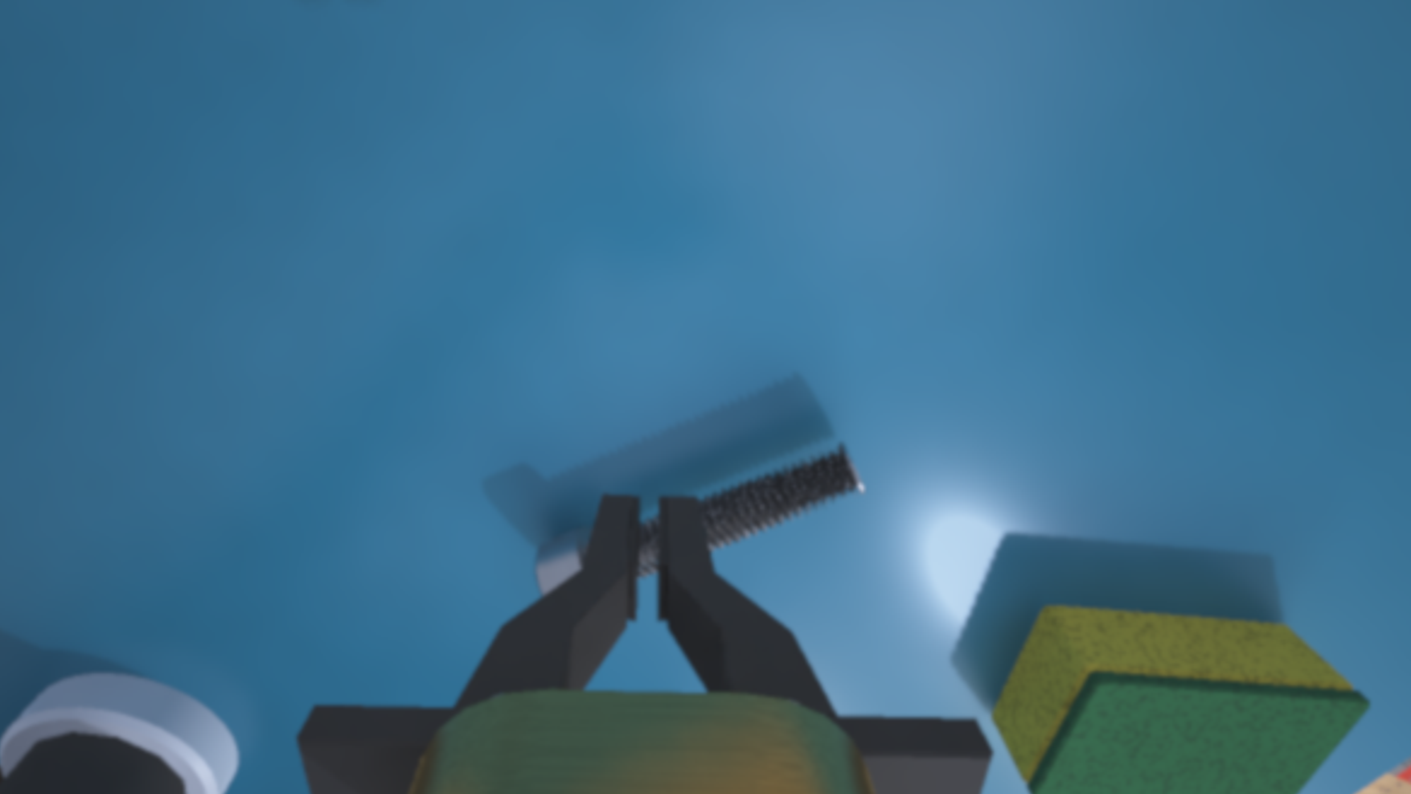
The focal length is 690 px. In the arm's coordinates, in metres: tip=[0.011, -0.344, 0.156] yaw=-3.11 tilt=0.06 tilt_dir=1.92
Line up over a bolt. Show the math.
Bolt: at (719, 515)
Where the gripper would land: (647, 345)
Gap right in the picture ~ 0.025 m
Gap up in the picture ~ -0.054 m
Picture right, in the arm's axes = (cos(yaw), sin(yaw)) = (cos(-3.11), sin(-3.11)) = (-1.000, -0.032)
Picture up, in the arm's axes = (-sin(yaw), cos(yaw)) = (0.032, -1.000)
Move = gap right * picture right + gap up * picture up = 0.025 * (-1.000, -0.032) + (-0.054) * (0.032, -1.000) = (-0.027, 0.053) m
Goal = tip + move = (0.011, -0.344) + (-0.027, 0.053) = (-0.016, -0.291) m
Length of the move = sqrt((-0.027)**2 + 0.053**2) = 0.059 m
Lined up already (within 0.02 m)? 0.059 >= 0.02, so no
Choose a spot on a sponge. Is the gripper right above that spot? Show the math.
Sponge: at (1171, 710)
Where the gripper would land: (647, 345)
Gap right in the picture ~ 0.195 m
Gap up in the picture ~ -0.128 m
Picture right, in the arm's axes = (cos(yaw), sin(yaw)) = (cos(-3.11), sin(-3.11)) = (-1.000, -0.032)
Picture up, in the arm's axes = (-sin(yaw), cos(yaw)) = (0.032, -1.000)
Move = gap right * picture right + gap up * picture up = 0.195 * (-1.000, -0.032) + (-0.128) * (0.032, -1.000) = (-0.199, 0.122) m
Goal = tip + move = (0.011, -0.344) + (-0.199, 0.122) = (-0.188, -0.222) m
Length of the move = sqrt((-0.199)**2 + 0.122**2) = 0.233 m
Lined up (within 0.02 m)? 0.233 >= 0.02, so no
